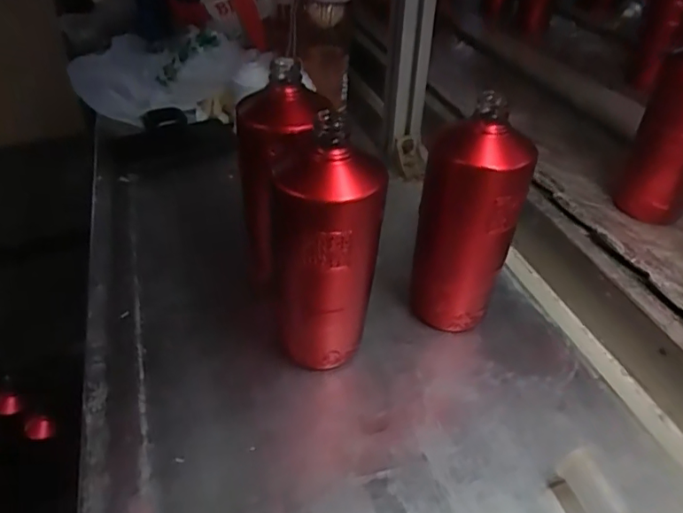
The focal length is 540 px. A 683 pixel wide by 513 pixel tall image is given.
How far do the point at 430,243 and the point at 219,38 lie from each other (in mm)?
597

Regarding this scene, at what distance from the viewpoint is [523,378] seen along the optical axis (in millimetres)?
480

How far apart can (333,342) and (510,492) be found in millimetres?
170

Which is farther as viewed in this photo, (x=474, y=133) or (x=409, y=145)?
(x=409, y=145)

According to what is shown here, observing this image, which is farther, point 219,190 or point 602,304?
point 219,190

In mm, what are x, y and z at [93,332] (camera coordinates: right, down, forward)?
(-215, 66, 474)

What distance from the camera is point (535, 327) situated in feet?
1.73

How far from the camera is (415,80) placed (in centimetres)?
74.2

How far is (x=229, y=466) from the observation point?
39.8 cm

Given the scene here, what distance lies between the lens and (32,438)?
0.88 meters

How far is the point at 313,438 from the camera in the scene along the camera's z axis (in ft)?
1.38

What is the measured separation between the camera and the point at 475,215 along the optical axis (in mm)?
426

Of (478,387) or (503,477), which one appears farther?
(478,387)

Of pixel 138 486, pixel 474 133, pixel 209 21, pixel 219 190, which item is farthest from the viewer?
pixel 209 21

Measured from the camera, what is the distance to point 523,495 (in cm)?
40.0

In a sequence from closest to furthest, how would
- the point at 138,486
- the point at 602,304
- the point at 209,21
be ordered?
the point at 138,486 < the point at 602,304 < the point at 209,21

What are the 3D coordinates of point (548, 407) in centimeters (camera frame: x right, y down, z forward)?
(17.3, 12.5, 45.7)

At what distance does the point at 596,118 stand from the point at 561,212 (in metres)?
0.30

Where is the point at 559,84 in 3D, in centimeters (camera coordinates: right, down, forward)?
(36.0, -28.4, 87.6)

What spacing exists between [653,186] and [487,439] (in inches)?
14.45

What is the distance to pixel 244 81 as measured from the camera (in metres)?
0.78

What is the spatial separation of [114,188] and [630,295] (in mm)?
602

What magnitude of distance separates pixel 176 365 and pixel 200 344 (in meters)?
0.03
